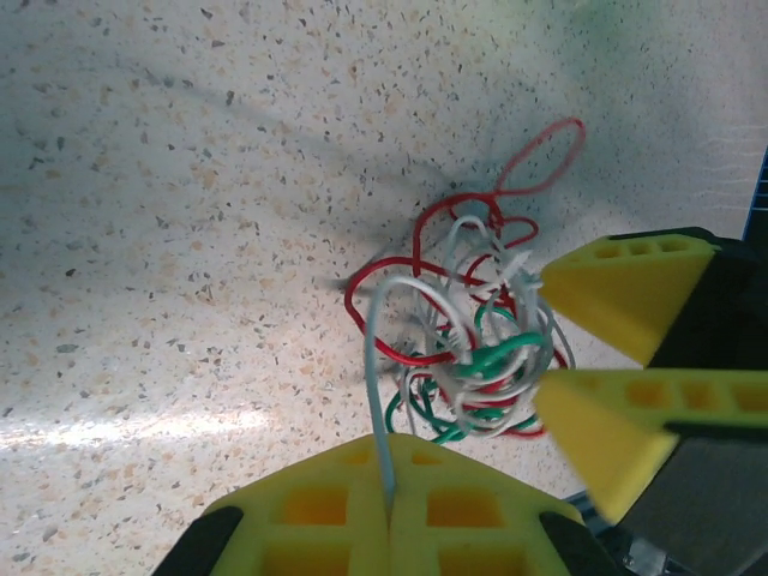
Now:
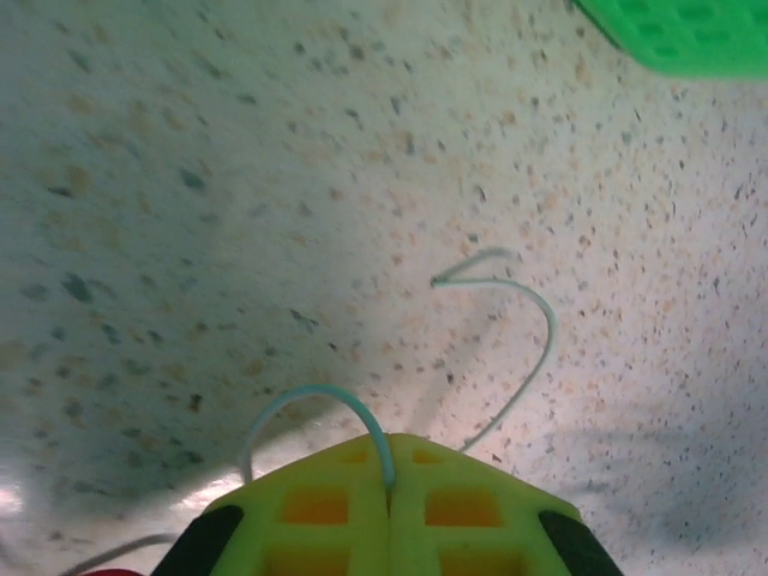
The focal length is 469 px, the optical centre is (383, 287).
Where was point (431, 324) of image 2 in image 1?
[532, 66]
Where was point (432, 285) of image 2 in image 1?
[533, 45]
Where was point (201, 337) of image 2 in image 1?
[464, 36]
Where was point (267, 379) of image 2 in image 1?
[481, 68]
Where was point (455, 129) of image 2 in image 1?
out of view
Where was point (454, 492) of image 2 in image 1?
on the gripper
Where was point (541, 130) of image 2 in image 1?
out of view
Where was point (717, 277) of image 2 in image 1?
[632, 94]
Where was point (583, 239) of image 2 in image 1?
[584, 46]
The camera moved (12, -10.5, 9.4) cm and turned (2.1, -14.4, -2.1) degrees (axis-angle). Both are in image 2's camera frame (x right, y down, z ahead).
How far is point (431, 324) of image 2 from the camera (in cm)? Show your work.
Same point in image 1: (532, 66)
Lens distortion: small
Without the rotation = (532, 66) rotated by (-2.1, 14.4, 2.1) degrees = (681, 69)
Shift in y = 69 - 324 = -255 px
Pixels from centre = 69 - 287 = -218 px
Depth = (focal length × move down - pixels from centre × move ahead) / shift = (469 × (-10.5) - (-218) × 9.4) / (-255) = (-4924.5 - (-2049.2)) / (-255) = -2875.3 / (-255) = 11.3 cm
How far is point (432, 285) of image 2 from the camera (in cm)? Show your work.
Same point in image 1: (533, 45)
Lens distortion: small
Without the rotation = (533, 45) rotated by (-2.1, 14.4, 2.1) degrees = (683, 46)
Shift in x = 683 - 432 = 251 px
Pixels from centre = 683 - 383 = 300 px
Depth = (focal length × move right - pixels from centre × move ahead) / shift = (469 × 12 - 300 × 9.4) / 251 = (5628 - 2820) / 251 = 2808 / 251 = 11.2 cm
